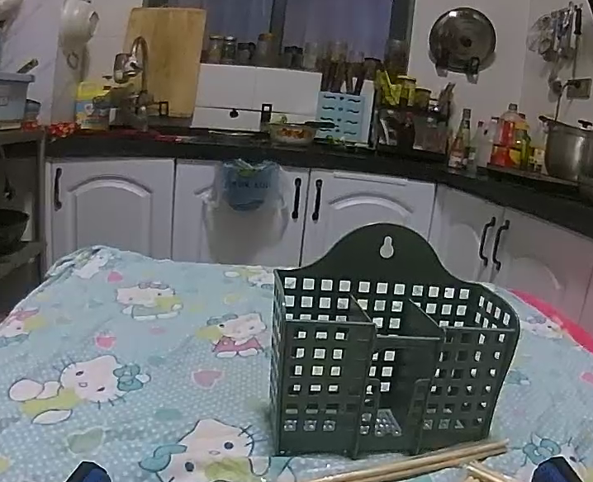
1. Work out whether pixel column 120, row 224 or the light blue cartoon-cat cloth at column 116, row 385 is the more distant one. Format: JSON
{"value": "pixel column 120, row 224"}
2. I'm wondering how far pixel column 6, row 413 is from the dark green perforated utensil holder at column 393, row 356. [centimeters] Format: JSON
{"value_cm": 30.8}
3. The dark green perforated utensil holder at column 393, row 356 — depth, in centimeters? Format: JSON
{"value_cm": 35.5}
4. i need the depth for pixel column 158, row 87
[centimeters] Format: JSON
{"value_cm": 192.8}
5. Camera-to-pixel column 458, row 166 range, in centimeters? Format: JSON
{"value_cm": 196.3}
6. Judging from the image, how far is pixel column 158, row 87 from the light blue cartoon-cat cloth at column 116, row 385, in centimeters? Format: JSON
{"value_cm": 173.1}
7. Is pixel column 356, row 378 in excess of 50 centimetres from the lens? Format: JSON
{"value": false}
